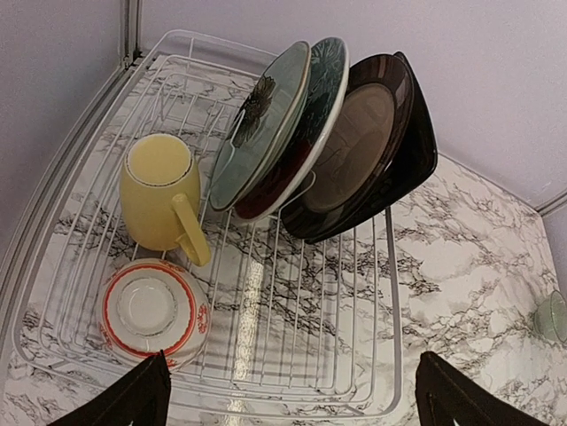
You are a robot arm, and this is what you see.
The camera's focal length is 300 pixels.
Would nudging the camera rightward bring the yellow mug closer to the middle of the view? Answer: No.
Suppose someone nudged the yellow mug farther from the gripper. In the camera's view, would it shift right or left? Answer: Left.
